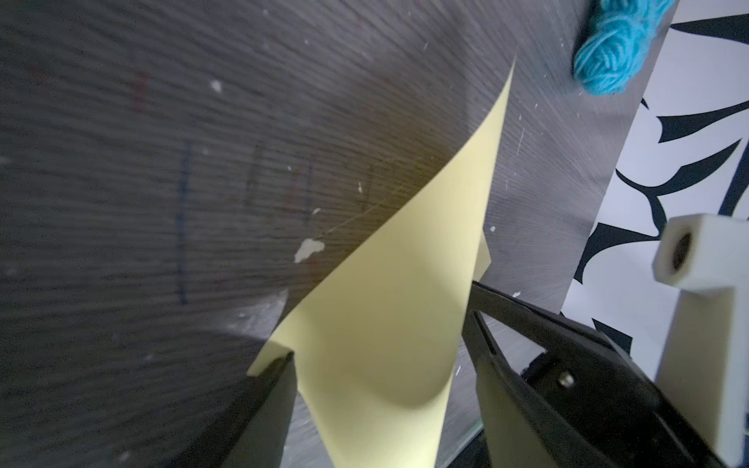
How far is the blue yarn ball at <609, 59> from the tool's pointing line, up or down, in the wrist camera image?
10 centimeters up
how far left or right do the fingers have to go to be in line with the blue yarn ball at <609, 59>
15 centimeters to the right
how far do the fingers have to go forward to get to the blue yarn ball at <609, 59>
14 centimeters
